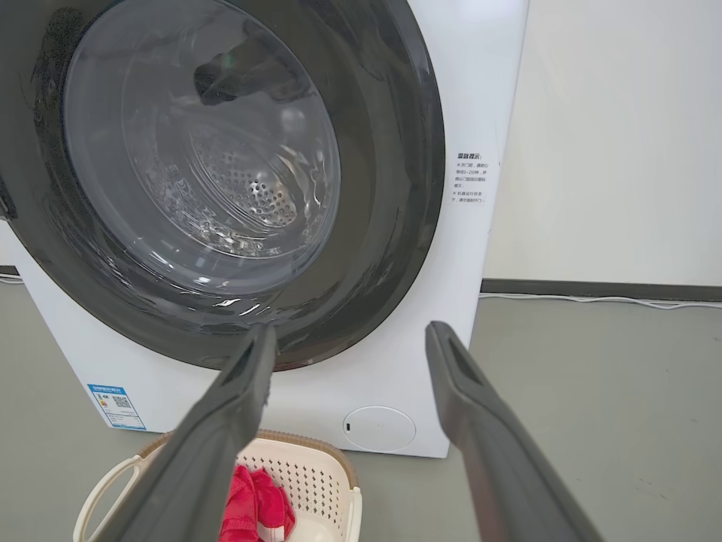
The estimated depth of the spot at pixel column 696, row 176 from the camera is 0.98 m.
From the viewpoint of this photo, the spot at pixel column 690, row 191 is 1.01 m away.
The depth at the spot at pixel column 620, row 125 is 0.94 m.
Comparing the spot at pixel column 620, row 427 and the spot at pixel column 553, row 35, the smaller distance from the camera belongs to the spot at pixel column 620, row 427.
A string stretched from the spot at pixel column 620, row 427 to the spot at pixel column 88, row 417 would measure 1.09 m.
The spot at pixel column 696, row 176 and the spot at pixel column 690, row 191 are 0.04 m apart.
